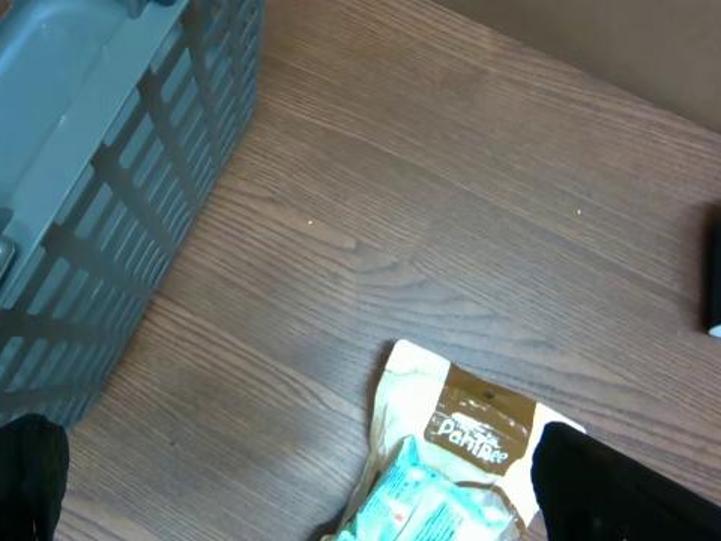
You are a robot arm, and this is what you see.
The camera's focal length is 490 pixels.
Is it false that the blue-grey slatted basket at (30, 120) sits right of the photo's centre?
yes
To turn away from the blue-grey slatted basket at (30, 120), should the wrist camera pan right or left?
right
